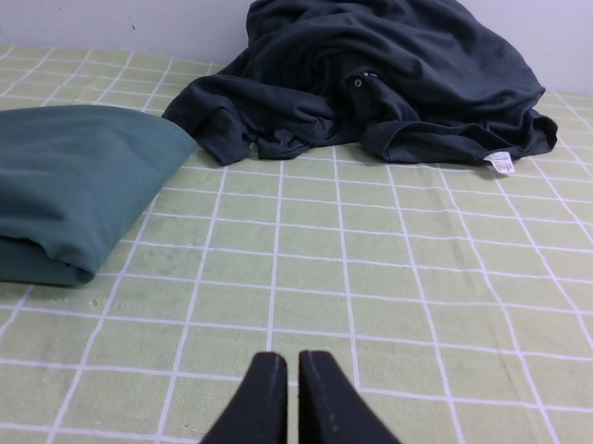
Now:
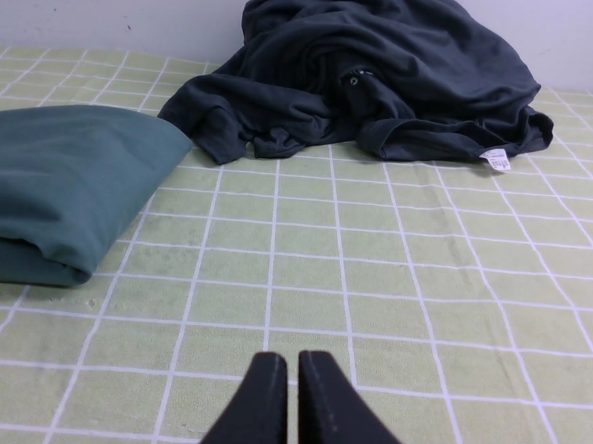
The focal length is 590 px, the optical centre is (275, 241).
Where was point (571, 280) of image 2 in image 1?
[575, 283]
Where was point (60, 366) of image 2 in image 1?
[64, 365]
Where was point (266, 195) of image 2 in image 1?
[270, 196]
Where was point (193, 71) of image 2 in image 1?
[198, 72]
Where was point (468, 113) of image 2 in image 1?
[472, 116]
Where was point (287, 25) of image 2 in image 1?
[291, 26]
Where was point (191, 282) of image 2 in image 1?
[194, 282]
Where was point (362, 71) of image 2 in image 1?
[367, 73]
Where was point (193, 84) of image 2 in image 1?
[197, 85]
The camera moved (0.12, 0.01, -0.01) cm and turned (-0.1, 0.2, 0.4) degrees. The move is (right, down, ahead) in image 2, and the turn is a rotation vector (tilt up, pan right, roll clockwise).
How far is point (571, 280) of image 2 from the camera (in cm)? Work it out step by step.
Match in image 1: (575, 283)
Lens distortion: small
Without the rotation = (575, 283) rotated by (0.1, -0.2, -0.4) degrees = (573, 280)
Shift in x = 573 - 571 = 2 px, too small to triangulate
Depth by eye ≈ 39.7 cm
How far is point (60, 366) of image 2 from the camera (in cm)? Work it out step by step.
Match in image 1: (64, 365)
Lens distortion: small
Without the rotation = (64, 365) rotated by (0.1, -0.2, -0.4) degrees = (63, 366)
Shift in x = 63 - 60 = 3 px, too small to triangulate
Depth by eye ≈ 30.0 cm
